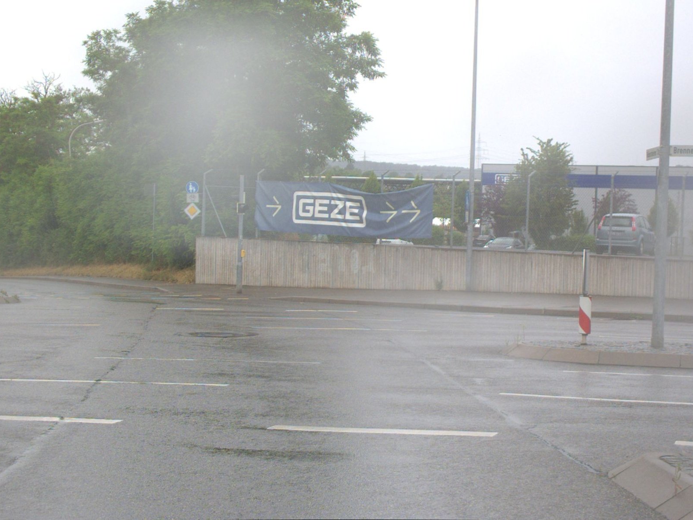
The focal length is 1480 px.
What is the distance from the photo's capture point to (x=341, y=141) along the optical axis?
1933 inches

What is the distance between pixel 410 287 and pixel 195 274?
11571 millimetres

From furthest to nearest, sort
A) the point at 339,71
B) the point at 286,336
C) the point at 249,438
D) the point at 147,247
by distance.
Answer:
the point at 147,247, the point at 339,71, the point at 286,336, the point at 249,438

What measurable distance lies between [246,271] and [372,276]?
5.32 meters

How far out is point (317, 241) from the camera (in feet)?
143

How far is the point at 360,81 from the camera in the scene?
51.6 metres

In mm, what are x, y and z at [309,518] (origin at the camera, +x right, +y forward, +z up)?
(-197, 7946, -1375)

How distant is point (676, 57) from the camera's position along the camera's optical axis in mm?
19783

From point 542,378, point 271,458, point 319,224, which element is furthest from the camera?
point 319,224

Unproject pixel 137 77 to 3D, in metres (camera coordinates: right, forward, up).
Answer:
(-7.95, 56.60, 6.90)

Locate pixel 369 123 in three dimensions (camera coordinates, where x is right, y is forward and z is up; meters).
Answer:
(0.76, 49.07, 4.48)

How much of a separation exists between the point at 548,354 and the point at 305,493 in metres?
10.8

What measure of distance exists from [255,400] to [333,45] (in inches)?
1499

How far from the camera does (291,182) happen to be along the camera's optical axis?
44788 millimetres

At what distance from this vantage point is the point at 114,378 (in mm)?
15914

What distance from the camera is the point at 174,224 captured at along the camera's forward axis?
182 ft

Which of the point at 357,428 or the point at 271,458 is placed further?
the point at 357,428

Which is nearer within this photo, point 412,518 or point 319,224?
point 412,518

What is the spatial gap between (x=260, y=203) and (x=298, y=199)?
16.5 feet

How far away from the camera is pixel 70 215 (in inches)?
3132

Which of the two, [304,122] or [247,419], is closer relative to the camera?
[247,419]

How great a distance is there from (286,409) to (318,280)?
30.6 metres

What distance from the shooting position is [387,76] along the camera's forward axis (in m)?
50.6
